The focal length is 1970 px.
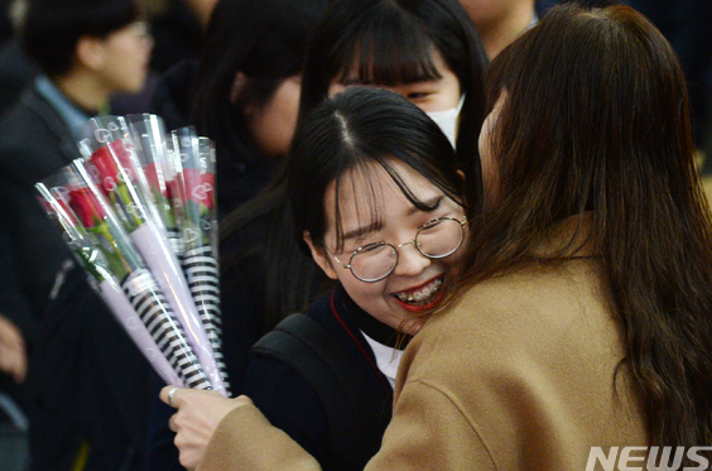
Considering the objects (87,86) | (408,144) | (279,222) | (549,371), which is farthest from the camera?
(87,86)

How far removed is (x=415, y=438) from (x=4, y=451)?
4226 mm

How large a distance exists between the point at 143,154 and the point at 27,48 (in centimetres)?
436

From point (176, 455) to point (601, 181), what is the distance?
127 centimetres

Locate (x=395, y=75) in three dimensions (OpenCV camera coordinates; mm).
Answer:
(85, -343, 4205)

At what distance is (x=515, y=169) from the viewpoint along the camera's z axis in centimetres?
282

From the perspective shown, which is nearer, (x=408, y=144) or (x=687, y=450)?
(x=687, y=450)

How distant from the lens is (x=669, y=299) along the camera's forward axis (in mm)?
2804

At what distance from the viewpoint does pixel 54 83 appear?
25.7 ft

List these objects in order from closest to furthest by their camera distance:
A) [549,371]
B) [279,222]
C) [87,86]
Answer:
[549,371], [279,222], [87,86]

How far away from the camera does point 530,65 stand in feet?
9.31

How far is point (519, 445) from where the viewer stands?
266 centimetres

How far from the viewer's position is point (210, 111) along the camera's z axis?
4.76 metres

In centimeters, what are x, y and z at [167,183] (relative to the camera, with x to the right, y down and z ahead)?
(-35, -10, 362)

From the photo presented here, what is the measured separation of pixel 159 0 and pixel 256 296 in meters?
5.79

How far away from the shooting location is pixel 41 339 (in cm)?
484

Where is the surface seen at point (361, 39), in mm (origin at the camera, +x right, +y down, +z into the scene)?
(12, -423, 4248)

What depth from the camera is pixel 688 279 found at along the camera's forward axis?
282 centimetres

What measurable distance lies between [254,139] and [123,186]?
141 cm

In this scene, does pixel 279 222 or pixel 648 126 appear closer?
pixel 648 126

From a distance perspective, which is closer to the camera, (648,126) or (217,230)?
(648,126)

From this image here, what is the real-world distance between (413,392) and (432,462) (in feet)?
0.34

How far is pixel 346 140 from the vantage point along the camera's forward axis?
11.1 feet
